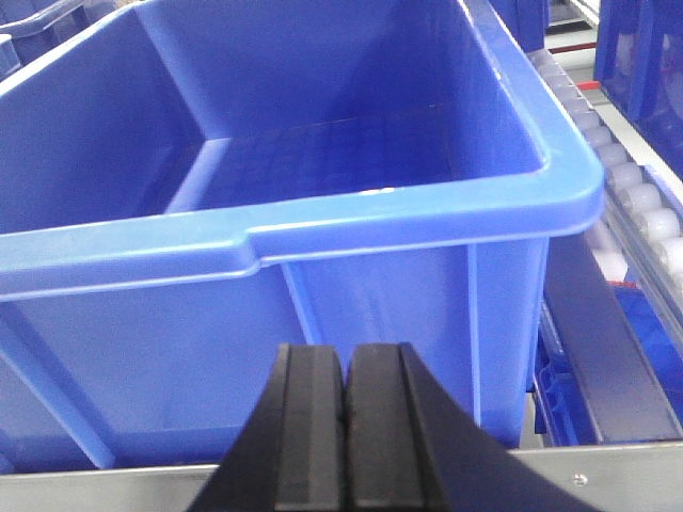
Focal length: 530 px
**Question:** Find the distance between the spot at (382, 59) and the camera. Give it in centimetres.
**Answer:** 58 centimetres.

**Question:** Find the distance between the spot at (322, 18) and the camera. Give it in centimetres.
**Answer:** 56 centimetres.

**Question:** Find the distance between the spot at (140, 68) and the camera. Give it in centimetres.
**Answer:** 55 centimetres.

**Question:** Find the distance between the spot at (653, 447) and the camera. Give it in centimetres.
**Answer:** 25 centimetres.

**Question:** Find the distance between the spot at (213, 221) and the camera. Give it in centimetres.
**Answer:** 19 centimetres.

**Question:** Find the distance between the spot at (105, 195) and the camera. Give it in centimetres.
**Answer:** 46 centimetres.

